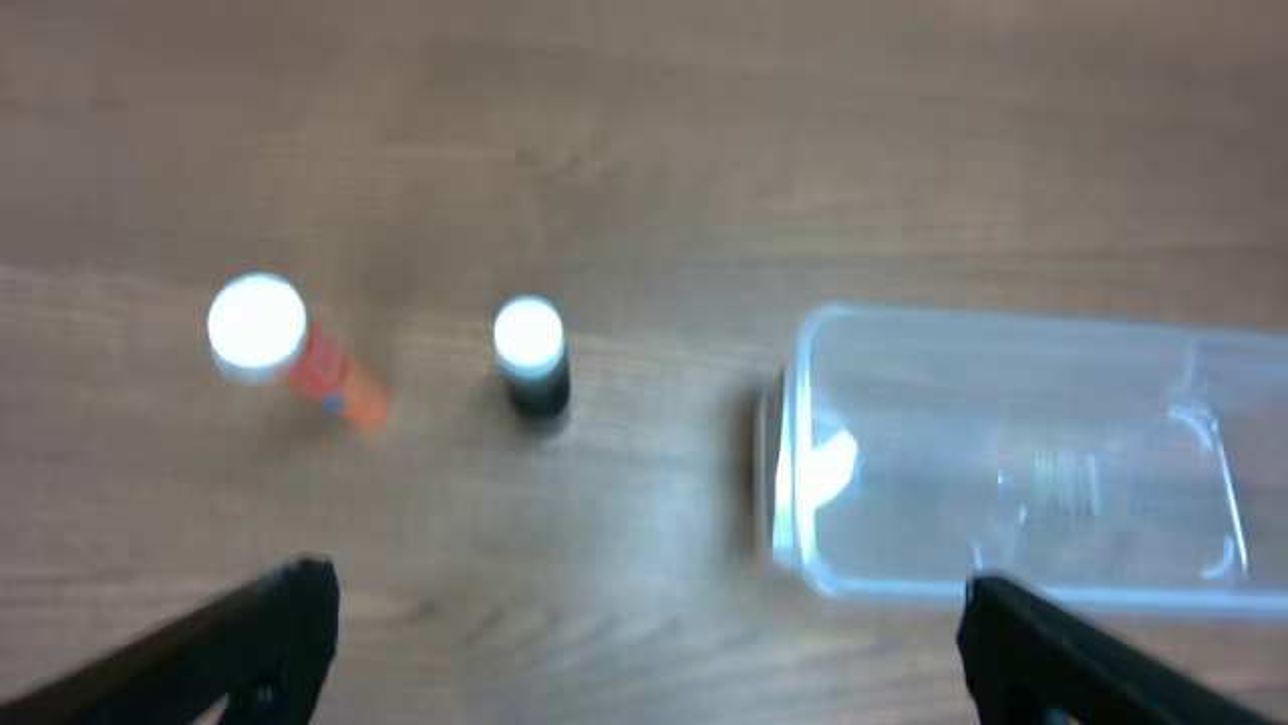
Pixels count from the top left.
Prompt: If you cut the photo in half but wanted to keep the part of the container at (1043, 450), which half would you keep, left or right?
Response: Right.

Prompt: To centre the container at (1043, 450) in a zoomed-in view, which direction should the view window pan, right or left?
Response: Right.

